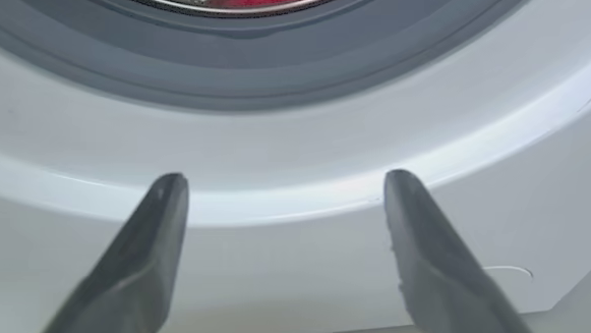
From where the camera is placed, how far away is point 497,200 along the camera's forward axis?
340mm

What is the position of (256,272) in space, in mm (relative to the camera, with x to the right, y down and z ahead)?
(-29, 80, 380)

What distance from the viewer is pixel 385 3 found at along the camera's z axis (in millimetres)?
282

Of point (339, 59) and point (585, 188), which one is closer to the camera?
point (339, 59)

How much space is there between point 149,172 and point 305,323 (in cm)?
23.1

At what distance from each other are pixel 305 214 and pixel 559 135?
16.2 centimetres

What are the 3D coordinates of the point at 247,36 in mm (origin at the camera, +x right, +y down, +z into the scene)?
(-29, -78, 300)

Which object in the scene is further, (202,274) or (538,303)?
(538,303)

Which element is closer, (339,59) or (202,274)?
(339,59)

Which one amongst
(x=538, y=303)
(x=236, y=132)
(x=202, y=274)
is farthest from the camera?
(x=538, y=303)

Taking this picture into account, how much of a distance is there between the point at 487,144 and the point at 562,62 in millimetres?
62

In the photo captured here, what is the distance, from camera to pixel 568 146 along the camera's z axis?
30.4cm

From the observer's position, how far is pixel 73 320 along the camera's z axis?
3.08 inches

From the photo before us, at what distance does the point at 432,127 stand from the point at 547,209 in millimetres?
123

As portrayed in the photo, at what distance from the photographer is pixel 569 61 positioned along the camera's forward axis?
27.9cm

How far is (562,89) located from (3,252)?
1.176 ft

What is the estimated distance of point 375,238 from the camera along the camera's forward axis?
0.362m

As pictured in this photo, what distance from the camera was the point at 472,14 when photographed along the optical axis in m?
0.246

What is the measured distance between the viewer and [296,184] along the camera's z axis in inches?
13.05

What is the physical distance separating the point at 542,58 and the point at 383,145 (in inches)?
4.03

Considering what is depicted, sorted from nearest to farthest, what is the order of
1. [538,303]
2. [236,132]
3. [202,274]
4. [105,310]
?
1. [105,310]
2. [236,132]
3. [202,274]
4. [538,303]

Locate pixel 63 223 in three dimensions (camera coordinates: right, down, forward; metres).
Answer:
(-0.142, 0.035, 0.307)

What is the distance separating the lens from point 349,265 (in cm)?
38.9
